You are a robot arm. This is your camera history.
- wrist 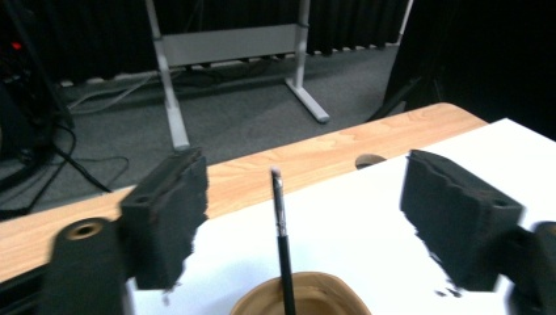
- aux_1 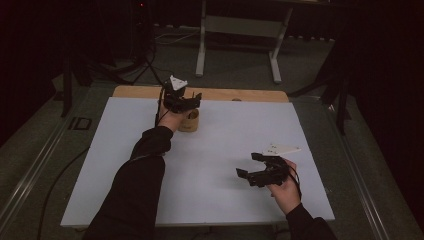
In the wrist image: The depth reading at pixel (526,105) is 1.02 m.
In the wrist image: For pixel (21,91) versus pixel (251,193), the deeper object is pixel (21,91).
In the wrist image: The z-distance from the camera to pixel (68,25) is 1.57 m.
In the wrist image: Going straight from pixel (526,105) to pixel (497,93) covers 0.11 m.
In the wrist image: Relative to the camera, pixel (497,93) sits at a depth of 1.10 m.
